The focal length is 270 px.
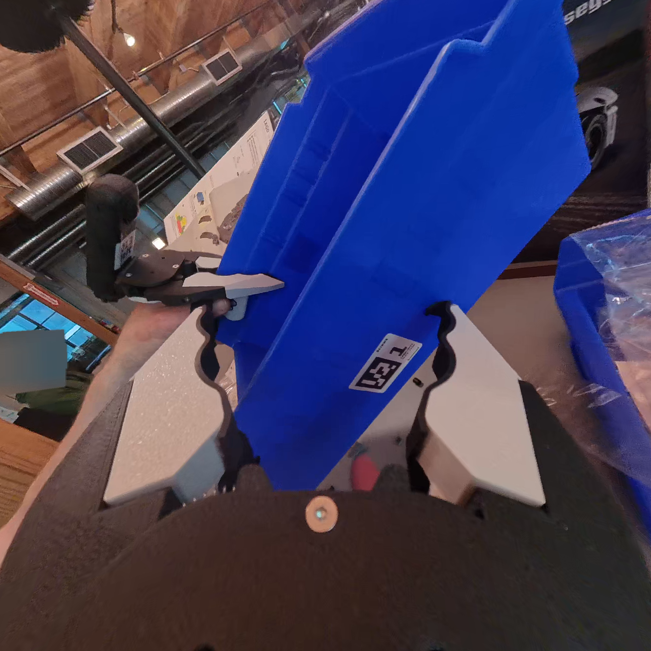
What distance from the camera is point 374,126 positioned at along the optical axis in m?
0.243

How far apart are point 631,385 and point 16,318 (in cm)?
738.1

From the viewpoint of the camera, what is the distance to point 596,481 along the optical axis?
0.192ft

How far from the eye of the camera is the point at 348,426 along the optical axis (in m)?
0.176

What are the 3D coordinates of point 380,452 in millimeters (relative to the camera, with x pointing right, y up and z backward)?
(65, -150, -323)

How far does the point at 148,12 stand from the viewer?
361.3cm

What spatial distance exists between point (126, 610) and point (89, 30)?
5.103 meters

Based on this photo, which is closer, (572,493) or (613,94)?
(572,493)

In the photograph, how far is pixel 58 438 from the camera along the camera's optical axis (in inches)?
45.78

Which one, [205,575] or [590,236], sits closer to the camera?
[205,575]

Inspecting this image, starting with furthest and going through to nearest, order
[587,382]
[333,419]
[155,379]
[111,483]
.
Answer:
[587,382]
[333,419]
[155,379]
[111,483]

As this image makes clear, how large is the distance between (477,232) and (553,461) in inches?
3.67

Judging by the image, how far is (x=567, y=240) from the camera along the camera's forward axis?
0.233 metres

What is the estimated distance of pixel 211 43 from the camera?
4672mm

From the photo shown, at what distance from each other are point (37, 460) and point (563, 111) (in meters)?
1.062

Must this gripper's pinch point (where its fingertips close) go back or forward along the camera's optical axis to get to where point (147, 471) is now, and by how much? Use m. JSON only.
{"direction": "back", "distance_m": 0.093}

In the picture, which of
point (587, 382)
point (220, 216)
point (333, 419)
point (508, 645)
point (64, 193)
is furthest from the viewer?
point (64, 193)

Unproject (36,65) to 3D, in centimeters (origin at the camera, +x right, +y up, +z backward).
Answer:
(-326.3, 293.5, -308.0)

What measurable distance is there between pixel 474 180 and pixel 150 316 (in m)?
0.308

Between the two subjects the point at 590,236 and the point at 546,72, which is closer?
the point at 546,72

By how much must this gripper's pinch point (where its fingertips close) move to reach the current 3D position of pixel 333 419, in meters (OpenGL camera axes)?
(0.004, -0.071, -0.011)

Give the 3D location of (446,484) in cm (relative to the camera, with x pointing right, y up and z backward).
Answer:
(2.9, -3.9, -6.7)

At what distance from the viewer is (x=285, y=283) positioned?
314mm

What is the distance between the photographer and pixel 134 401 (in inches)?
2.97

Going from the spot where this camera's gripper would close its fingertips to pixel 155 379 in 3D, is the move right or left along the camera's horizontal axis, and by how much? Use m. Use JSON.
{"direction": "left", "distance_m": 0.052}

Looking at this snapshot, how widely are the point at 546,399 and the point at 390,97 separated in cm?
28.7

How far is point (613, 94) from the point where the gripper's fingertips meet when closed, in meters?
0.290
